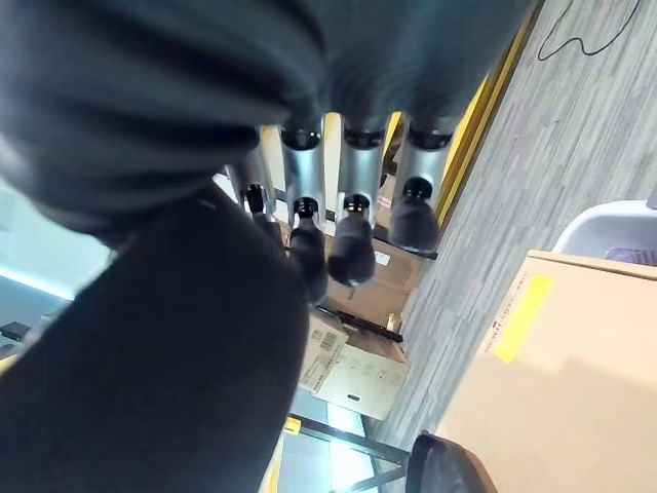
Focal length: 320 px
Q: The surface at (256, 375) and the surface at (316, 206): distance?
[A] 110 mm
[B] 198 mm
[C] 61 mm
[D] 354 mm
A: C
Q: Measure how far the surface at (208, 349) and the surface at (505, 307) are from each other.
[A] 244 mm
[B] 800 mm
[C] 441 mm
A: C
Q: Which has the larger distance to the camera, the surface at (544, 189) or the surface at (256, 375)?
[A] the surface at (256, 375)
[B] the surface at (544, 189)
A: B
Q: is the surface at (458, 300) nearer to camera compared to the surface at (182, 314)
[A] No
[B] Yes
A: A
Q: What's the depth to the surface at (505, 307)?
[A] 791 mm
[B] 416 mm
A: B
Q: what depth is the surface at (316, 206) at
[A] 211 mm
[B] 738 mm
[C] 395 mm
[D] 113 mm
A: D
